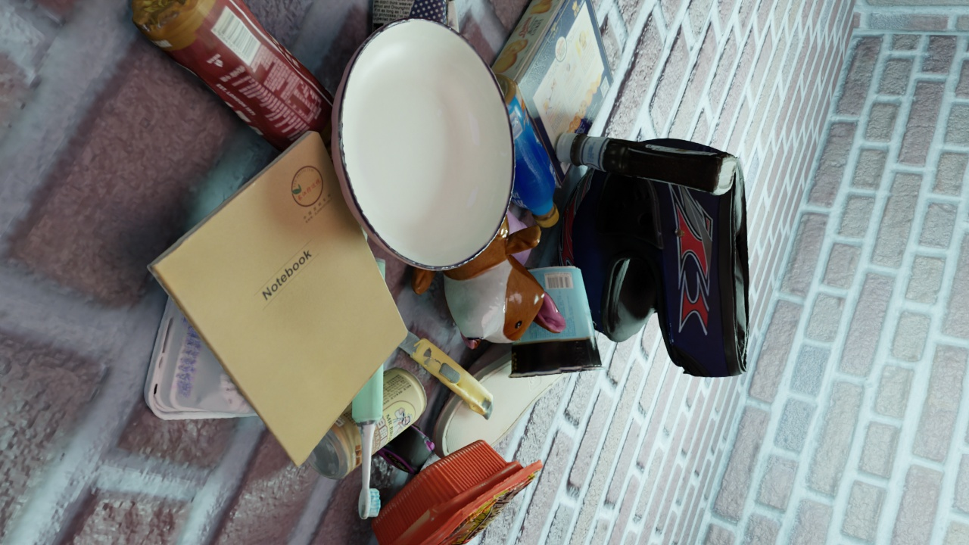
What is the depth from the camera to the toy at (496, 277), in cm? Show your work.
Edge pixels: (412, 277), (538, 242)
True span across the view ≈ 13.1 cm
Span in pixels = sqrt((538 - 412)^2 + (277 - 242)^2) = 131 px
Focal length ≈ 690 px
Depth = focal length * true span / span in pixels = 690 * 13.1 / 131 = 69.0 cm
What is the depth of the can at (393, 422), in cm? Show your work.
Edge pixels: (318, 473), (418, 379)
True span across the view ≈ 12.7 cm
Span in pixels = sqrt((418 - 318)^2 + (473 - 379)^2) = 137 px
Depth = focal length * true span / span in pixels = 690 * 12.7 / 137 = 64.0 cm
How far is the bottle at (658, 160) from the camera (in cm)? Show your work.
Edge pixels: (557, 142), (735, 177)
True span across the view ≈ 20.2 cm
Span in pixels = sqrt((735 - 557)^2 + (177 - 142)^2) = 181 px
Depth = focal length * true span / span in pixels = 690 * 20.2 / 181 = 77.0 cm
